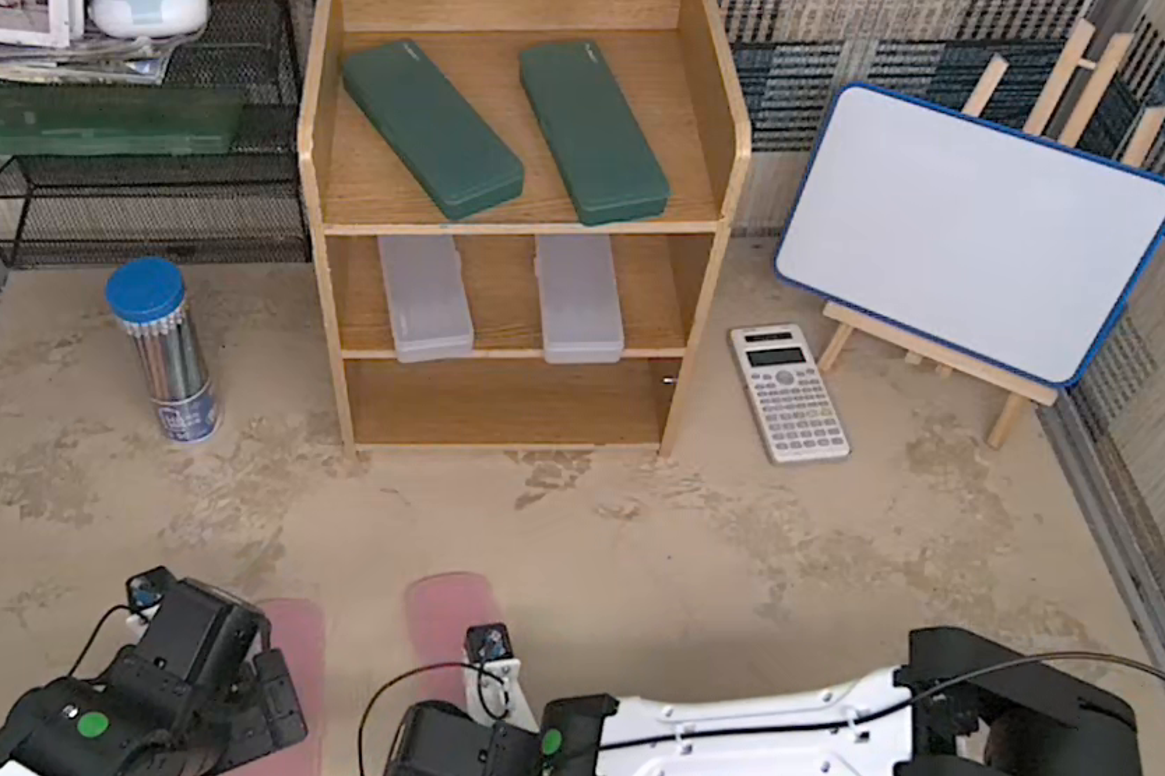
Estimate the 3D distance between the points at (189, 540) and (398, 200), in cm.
40.3
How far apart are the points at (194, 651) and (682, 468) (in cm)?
57.5
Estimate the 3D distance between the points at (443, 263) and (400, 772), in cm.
45.8
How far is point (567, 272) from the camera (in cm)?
94.7
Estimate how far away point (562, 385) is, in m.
1.079
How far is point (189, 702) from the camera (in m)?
0.616
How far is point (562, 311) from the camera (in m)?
0.925
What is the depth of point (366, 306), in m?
0.952
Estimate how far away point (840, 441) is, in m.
1.047
